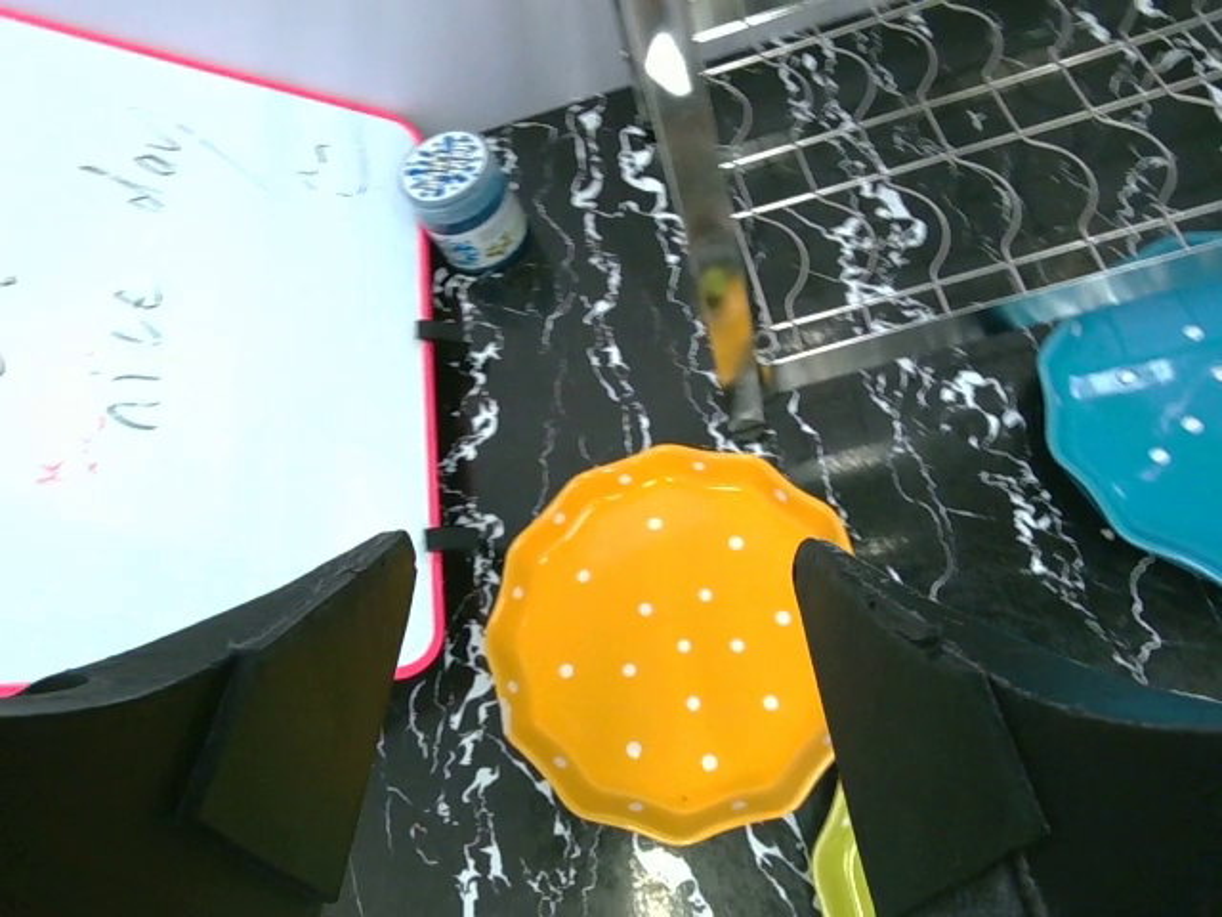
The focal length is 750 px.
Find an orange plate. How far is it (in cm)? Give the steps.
Location: (669, 650)
Opposite edges: (646, 835), (682, 447)
Size in pixels = sqrt((682 - 646)^2 + (835 - 447)^2) = 390 px
Physical size ≈ 19.1 cm
Depth = focal length * physical size / size in pixels = 750 * 19.1 / 390 = 36.7 cm
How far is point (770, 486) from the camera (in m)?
0.39
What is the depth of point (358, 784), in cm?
11.9
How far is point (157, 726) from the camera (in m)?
0.07
